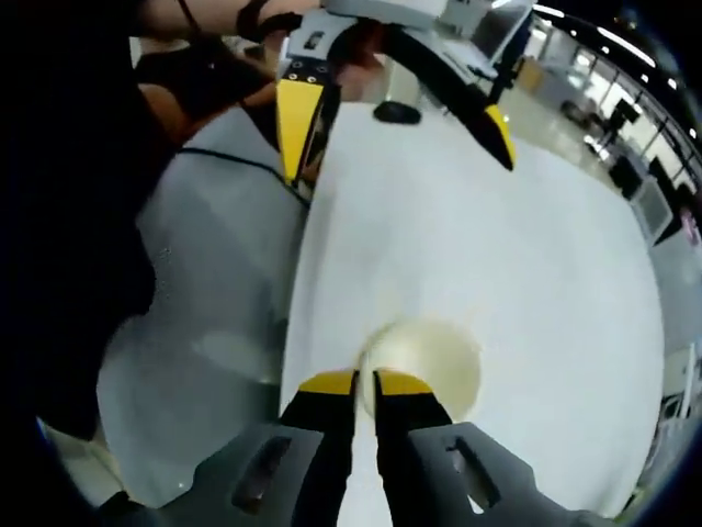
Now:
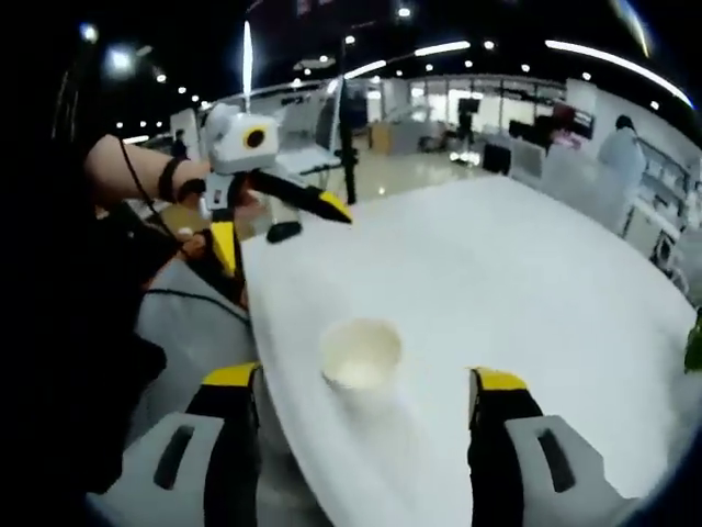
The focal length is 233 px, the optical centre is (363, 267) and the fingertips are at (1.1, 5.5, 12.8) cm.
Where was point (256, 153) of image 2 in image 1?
[404, 4]
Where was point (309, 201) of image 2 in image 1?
[466, 104]
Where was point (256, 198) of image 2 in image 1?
[381, 63]
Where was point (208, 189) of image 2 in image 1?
[303, 28]
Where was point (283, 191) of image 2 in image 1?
[430, 71]
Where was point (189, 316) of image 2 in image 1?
[229, 187]
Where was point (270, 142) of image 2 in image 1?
[434, 1]
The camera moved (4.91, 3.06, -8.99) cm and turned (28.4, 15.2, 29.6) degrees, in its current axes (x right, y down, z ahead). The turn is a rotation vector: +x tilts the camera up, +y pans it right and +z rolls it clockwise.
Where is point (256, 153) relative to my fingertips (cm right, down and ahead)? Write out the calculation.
In image 1: (404, 4)
Lens distortion: too large to triangulate
Depth ≈ 21.7 cm
Right of the camera ≈ -11.9 cm
Down from the camera ≈ -12.7 cm
Offset = (right, down, depth) - fingertips = (-11.9, -12.7, 21.7) - (1.1, 5.5, 12.8) = (-13.0, -18.2, 8.9) cm
Between the fingers? no
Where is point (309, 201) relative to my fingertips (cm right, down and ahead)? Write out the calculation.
In image 1: (466, 104)
Lens distortion: too large to triangulate
Depth ≈ 26.1 cm
Right of the camera ≈ -6.3 cm
Down from the camera ≈ -7.7 cm
Offset = (right, down, depth) - fingertips = (-6.3, -7.7, 26.1) - (1.1, 5.5, 12.8) = (-7.4, -13.2, 13.3) cm
Between the fingers? no
